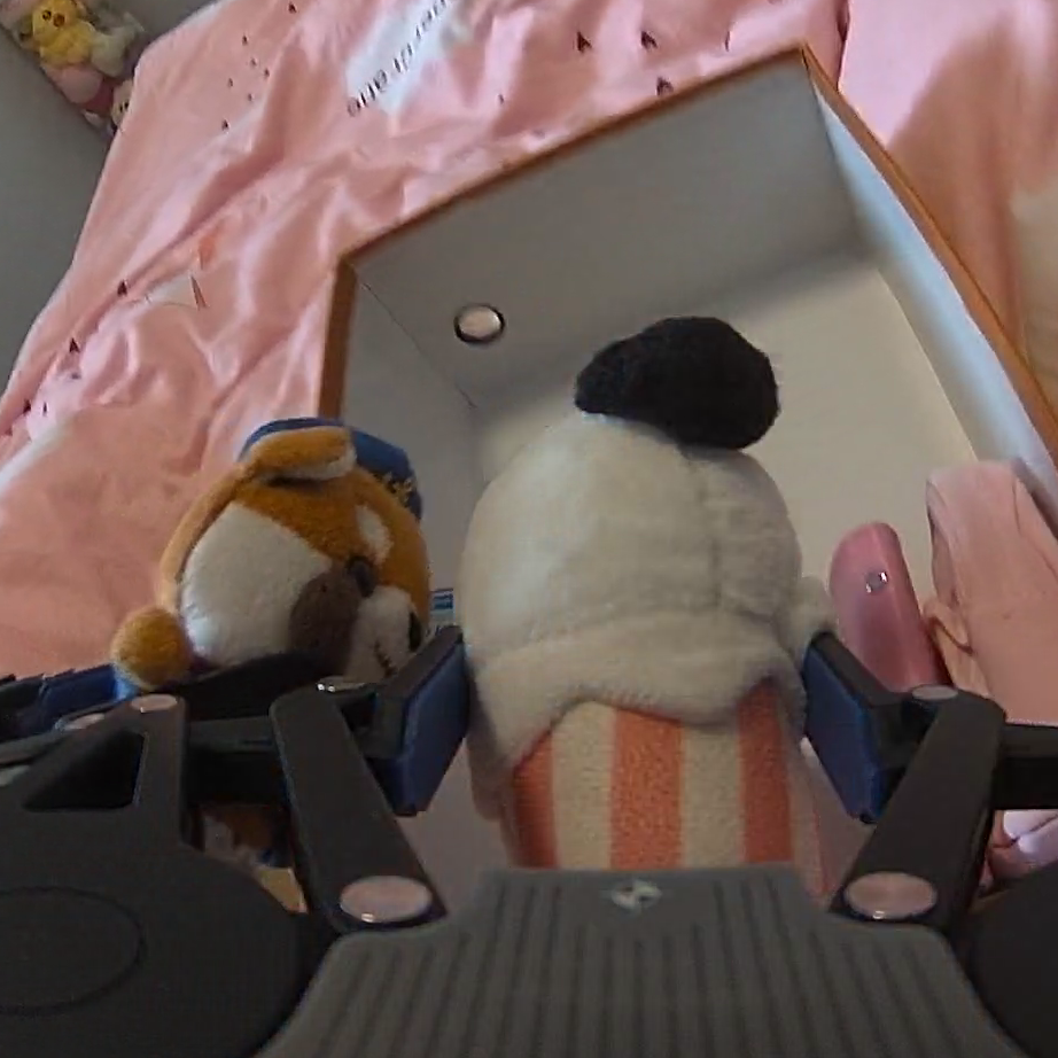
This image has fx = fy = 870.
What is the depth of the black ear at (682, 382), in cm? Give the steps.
Real size ≈ 2.0 cm
Opposite edges: (665, 434), (704, 318)
Apparent size = √((704 − 665)² + (434 − 318)²) = 122 px
Depth = focal length × real size ÷ apparent size = 870 × 2.0 ÷ 122 = 14.3 cm
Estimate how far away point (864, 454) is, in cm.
33.4
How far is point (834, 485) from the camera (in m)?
0.33
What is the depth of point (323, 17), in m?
0.70
